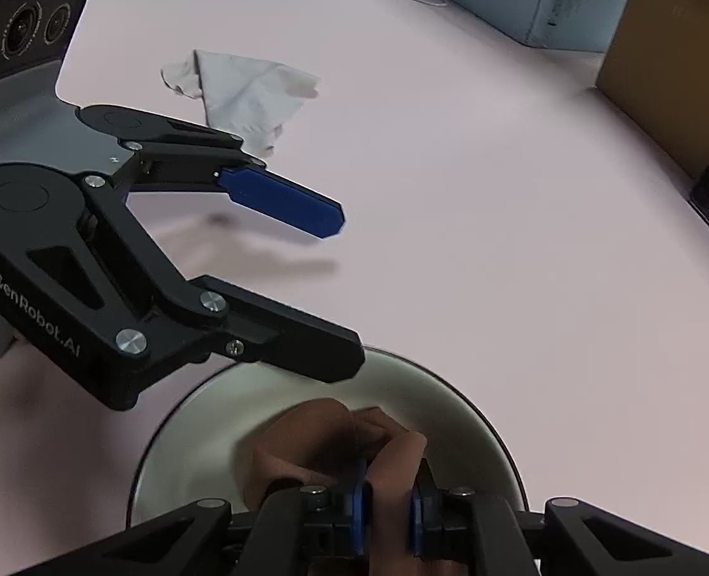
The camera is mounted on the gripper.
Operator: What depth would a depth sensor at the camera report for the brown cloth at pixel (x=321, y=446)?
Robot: About 13.5 centimeters from the camera.
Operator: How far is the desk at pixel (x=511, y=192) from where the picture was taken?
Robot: Approximately 29.1 centimeters.
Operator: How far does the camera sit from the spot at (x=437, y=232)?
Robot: It's roughly 26.2 centimeters from the lens.
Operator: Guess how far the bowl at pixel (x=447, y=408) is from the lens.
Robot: Somewhere near 13.2 centimeters.
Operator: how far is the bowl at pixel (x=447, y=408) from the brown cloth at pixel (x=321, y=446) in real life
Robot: Just about 3.9 centimeters.
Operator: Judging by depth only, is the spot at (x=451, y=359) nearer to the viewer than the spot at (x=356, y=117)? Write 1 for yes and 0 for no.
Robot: 1
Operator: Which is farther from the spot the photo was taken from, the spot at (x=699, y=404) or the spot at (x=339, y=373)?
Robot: the spot at (x=699, y=404)
